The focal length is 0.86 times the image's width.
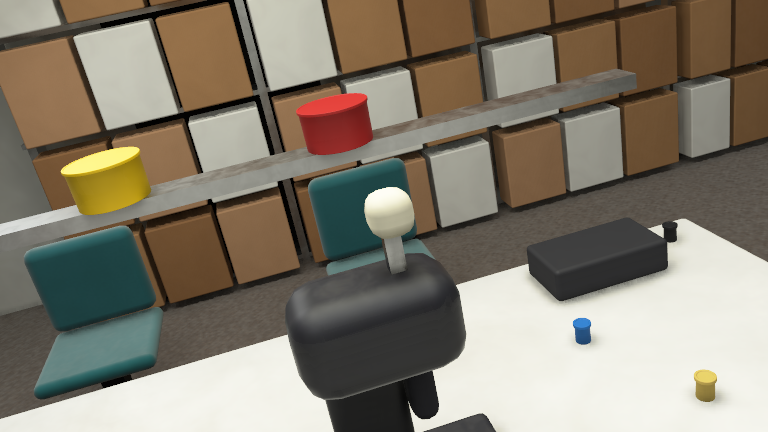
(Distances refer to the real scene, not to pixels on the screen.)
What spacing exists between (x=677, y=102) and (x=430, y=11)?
1.910 m

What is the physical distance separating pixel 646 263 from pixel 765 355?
0.471m

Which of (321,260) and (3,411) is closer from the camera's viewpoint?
(3,411)

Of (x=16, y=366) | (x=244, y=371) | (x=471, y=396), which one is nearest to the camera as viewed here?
(x=471, y=396)

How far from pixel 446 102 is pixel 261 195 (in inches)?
51.94

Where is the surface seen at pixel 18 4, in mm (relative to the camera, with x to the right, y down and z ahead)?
(-1912, -1106, 3463)

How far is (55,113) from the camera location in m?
3.683

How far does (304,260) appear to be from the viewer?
15.010 ft

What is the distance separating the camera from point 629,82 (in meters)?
2.188

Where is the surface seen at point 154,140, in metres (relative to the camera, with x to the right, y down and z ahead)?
(-1.337, -0.440, 3.856)

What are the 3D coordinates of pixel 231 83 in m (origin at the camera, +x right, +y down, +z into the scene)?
(-0.887, -0.770, 3.848)

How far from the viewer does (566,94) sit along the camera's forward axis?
7.052 ft

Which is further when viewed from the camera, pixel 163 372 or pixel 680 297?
pixel 163 372

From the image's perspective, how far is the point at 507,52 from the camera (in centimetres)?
417.6

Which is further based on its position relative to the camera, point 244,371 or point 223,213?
point 223,213

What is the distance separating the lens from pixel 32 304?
4.723 metres

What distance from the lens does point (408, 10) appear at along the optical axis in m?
3.943

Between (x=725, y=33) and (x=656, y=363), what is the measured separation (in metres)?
3.617

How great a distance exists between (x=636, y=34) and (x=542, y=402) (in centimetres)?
341.0

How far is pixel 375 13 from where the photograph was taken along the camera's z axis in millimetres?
3904

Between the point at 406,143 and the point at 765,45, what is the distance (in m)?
3.727

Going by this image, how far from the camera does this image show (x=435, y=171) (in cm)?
433.7

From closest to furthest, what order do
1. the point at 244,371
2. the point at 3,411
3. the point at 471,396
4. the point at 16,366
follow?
1. the point at 471,396
2. the point at 244,371
3. the point at 3,411
4. the point at 16,366
